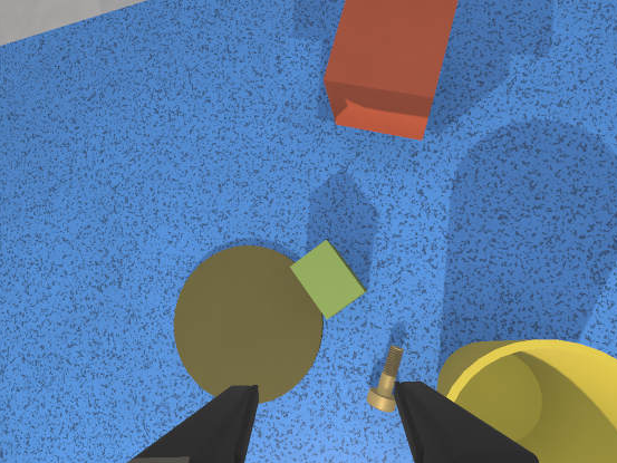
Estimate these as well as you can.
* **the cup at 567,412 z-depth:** 6.9 inches
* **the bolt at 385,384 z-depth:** 8.0 inches
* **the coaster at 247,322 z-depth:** 9.0 inches
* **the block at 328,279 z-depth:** 7.5 inches
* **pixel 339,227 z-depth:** 9.1 inches
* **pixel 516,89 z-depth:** 8.8 inches
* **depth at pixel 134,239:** 10.1 inches
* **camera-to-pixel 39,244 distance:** 10.6 inches
